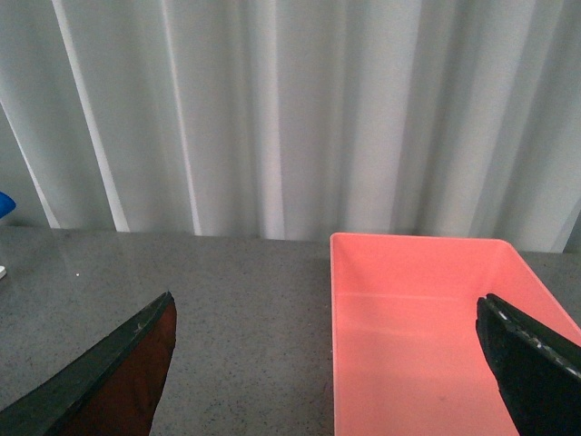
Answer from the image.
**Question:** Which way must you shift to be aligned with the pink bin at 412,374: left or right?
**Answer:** right

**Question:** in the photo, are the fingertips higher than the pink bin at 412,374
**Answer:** yes

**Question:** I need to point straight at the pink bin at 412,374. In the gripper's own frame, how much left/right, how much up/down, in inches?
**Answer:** right by 5.3 inches / down by 11.7 inches

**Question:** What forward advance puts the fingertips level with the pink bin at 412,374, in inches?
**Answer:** approx. 7.9 inches

